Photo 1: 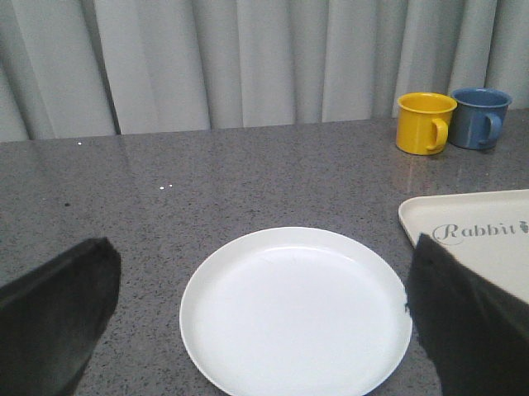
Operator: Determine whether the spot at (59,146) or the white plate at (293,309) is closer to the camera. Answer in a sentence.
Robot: Pretty sure it's the white plate at (293,309).
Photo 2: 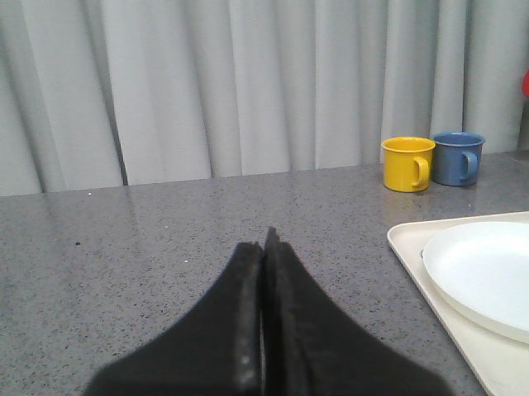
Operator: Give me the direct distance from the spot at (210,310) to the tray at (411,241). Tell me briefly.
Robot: Around 44.9 centimeters.
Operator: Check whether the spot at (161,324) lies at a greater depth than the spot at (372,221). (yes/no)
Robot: no
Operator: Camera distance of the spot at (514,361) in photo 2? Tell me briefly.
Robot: Looks like 30.9 centimeters.
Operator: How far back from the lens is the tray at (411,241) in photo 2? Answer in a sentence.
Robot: It's roughly 48.6 centimeters from the lens.
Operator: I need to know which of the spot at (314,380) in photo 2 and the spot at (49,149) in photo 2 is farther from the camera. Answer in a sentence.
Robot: The spot at (49,149) in photo 2 is the farther one.
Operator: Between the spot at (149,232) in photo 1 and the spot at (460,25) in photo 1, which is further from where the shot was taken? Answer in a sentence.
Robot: The more distant is the spot at (460,25) in photo 1.
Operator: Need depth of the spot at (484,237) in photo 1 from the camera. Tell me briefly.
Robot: 41.6 centimeters.
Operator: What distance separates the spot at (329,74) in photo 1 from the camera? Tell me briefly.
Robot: 66.2 centimeters.
